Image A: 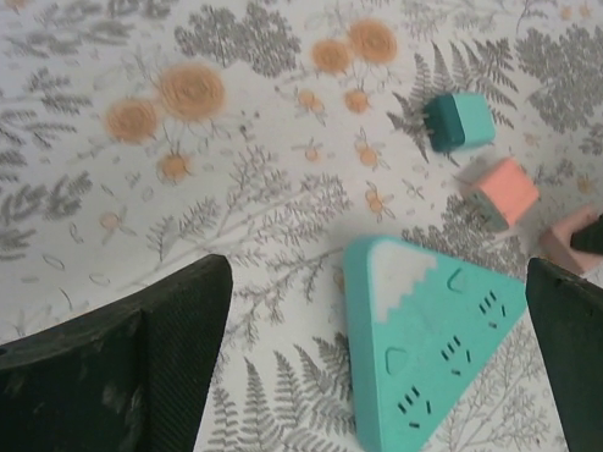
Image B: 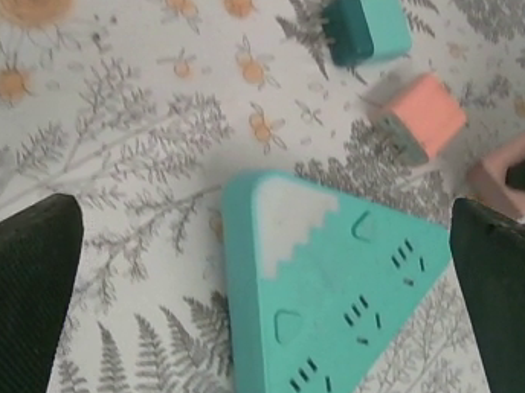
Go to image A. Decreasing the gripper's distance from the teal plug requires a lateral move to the right.
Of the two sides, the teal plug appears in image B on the right.
